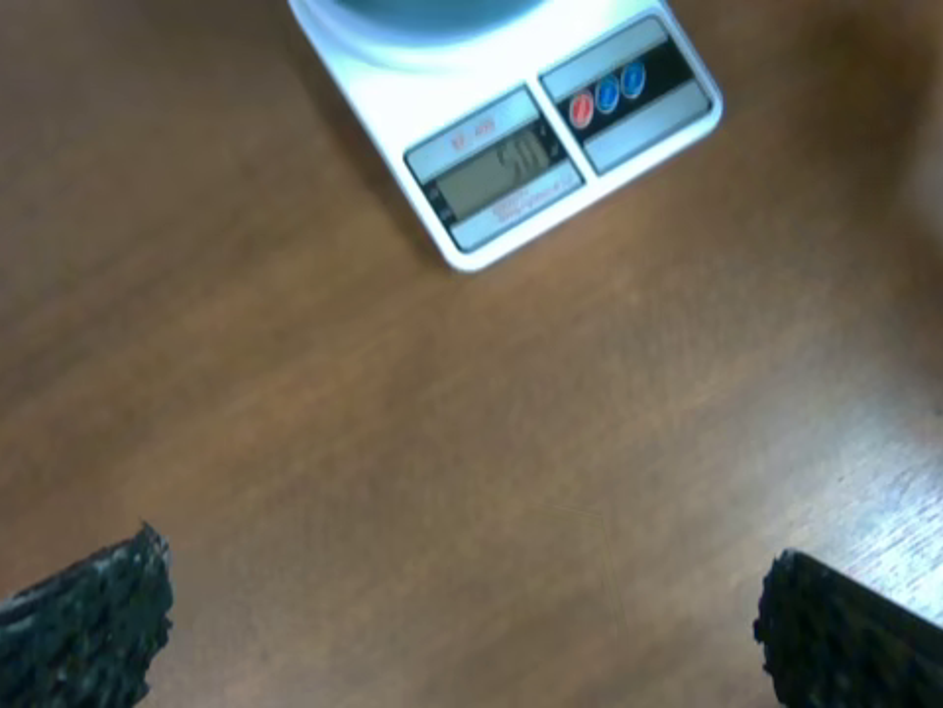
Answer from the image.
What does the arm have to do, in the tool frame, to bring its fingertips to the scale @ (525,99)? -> 2.3 cm right / 4.9 cm up / 24.7 cm forward
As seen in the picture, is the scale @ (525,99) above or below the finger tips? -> above
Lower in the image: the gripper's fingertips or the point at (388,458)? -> the gripper's fingertips
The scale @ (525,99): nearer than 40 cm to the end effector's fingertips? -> yes
